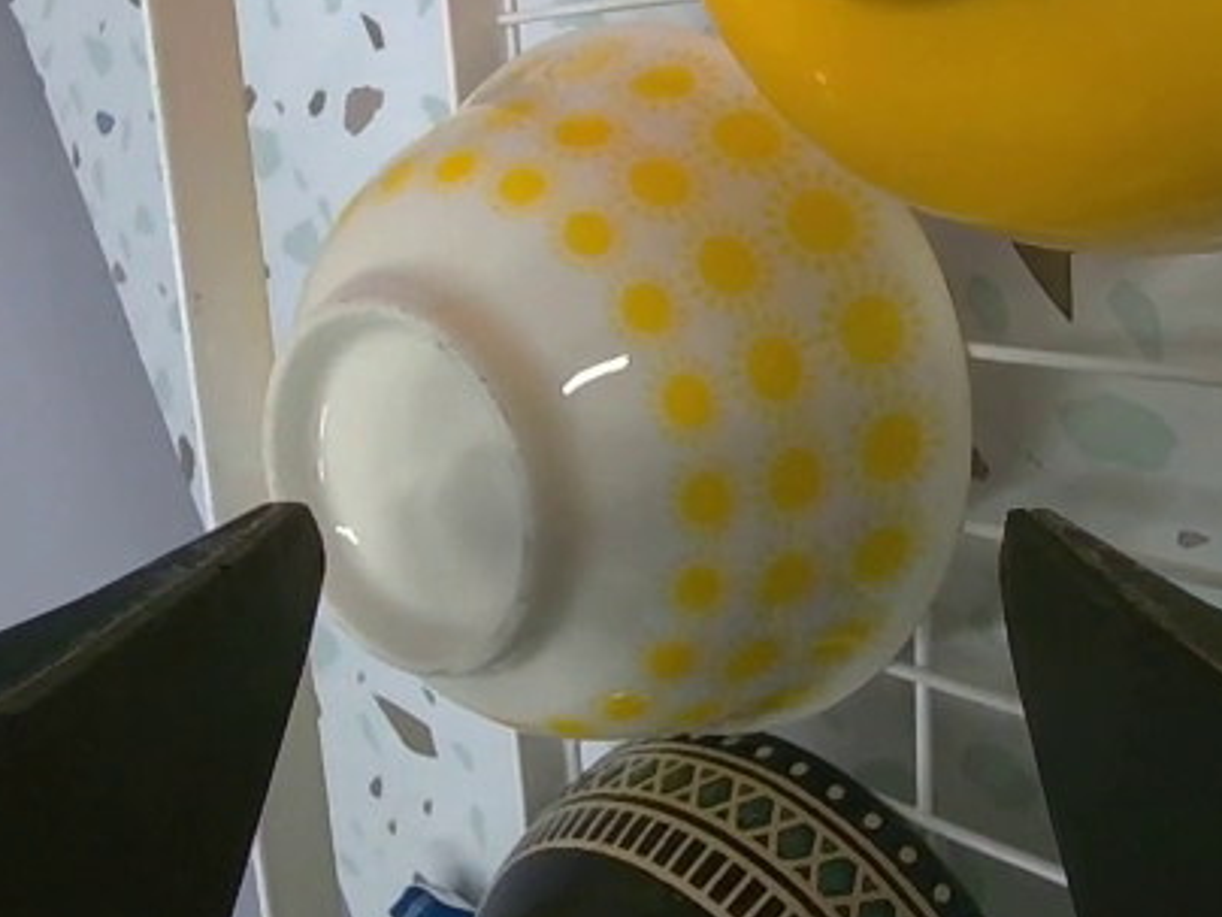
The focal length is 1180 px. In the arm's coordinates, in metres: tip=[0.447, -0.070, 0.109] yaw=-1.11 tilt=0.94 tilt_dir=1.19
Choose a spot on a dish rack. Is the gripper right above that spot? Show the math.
Dish rack: pixel (1111, 410)
Spot straight below the gripper: (658, 531)
Offset right in the image ~ 0.020 m
Offset up in the image ~ 0.001 m
Image right, in the arm's axes = (cos(yaw), sin(yaw)) = (cos(-1.11), sin(-1.11)) = (0.445, -0.896)
Image up, in the arm's axes = (-sin(yaw), cos(yaw)) = (0.896, 0.445)
Move = offset right * image right + offset up * image up = 0.020 * (0.445, -0.896) + 0.001 * (0.896, 0.445) = (0.010, -0.017) m
Goal = tip + move = (0.447, -0.070) + (0.010, -0.017) = (0.457, -0.087) m
Distance to move = sqrt(0.010**2 + (-0.017)**2) = 0.01972 m
Lined up (within 0.02 m)? 0.01972 < 0.02, so yes
